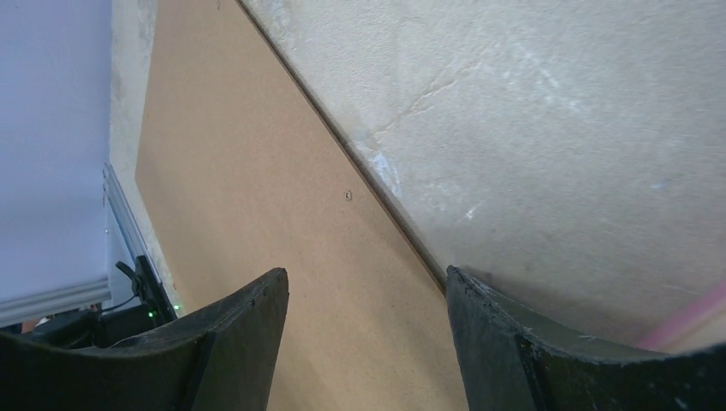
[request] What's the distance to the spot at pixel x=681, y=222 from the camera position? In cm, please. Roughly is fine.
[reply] 10
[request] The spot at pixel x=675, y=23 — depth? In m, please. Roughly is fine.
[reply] 0.09
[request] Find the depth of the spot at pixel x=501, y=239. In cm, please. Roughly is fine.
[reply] 13
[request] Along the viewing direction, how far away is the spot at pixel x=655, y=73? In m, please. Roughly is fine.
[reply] 0.10
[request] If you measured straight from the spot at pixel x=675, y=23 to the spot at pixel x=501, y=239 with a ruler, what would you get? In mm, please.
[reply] 77
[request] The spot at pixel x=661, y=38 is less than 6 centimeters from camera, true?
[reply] No
